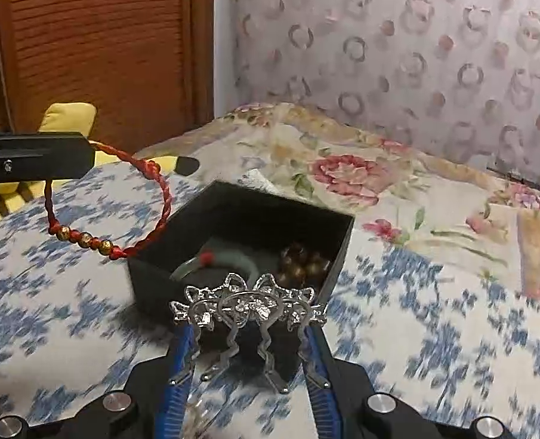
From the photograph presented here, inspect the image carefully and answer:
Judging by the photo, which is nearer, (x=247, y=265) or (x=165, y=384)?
(x=165, y=384)

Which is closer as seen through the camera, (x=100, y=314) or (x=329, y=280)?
(x=329, y=280)

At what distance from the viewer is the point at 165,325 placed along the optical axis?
0.253 meters

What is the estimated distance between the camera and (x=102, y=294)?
27.7 cm

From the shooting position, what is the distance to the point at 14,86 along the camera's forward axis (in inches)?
26.88

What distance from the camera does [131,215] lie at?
0.379m

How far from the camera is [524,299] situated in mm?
294

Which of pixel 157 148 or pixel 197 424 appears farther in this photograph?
pixel 157 148

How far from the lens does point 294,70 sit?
6.833ft

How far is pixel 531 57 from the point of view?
140.8 cm

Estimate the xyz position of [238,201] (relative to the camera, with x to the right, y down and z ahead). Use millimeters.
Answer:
(-28, -16, 326)

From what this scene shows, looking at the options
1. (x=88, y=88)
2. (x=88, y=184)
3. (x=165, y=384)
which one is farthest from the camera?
(x=88, y=88)

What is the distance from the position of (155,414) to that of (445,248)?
89.2 cm

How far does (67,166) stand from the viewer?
0.447 feet

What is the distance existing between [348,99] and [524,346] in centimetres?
196.4

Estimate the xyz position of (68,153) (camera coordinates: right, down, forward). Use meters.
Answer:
(-0.083, -0.029, 0.135)

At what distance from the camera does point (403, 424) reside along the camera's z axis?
2.67 inches

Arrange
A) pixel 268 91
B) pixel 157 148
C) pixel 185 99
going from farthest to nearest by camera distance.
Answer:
1. pixel 268 91
2. pixel 185 99
3. pixel 157 148

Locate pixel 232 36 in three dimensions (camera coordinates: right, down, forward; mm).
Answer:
(-224, -1168, 2132)

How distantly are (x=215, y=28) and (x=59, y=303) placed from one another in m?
2.192

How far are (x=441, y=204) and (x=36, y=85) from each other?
1.161 metres

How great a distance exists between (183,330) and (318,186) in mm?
944

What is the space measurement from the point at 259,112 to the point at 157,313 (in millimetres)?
1230
